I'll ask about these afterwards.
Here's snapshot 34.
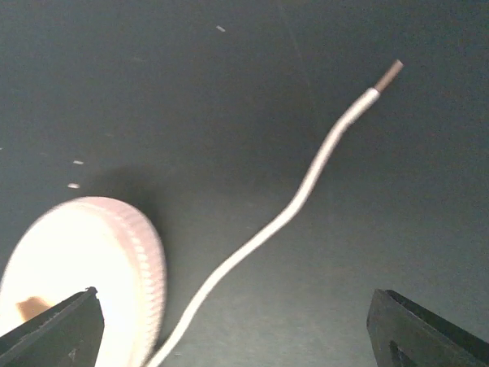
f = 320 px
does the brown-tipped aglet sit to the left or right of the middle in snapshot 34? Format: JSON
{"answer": "right"}
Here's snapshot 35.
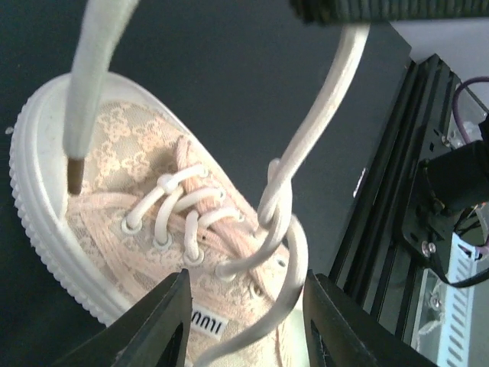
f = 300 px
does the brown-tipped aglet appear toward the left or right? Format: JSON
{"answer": "left"}
